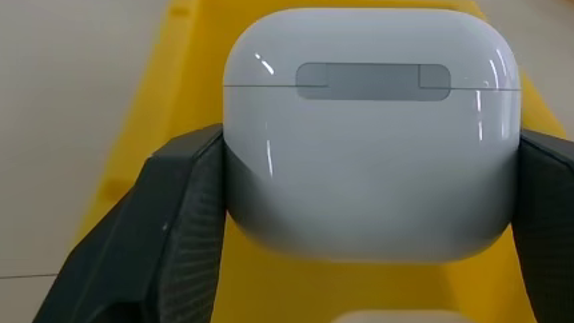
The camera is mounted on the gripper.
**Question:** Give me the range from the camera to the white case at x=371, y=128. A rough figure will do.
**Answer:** around 9 cm

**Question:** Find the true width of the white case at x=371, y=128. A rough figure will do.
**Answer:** around 5 cm

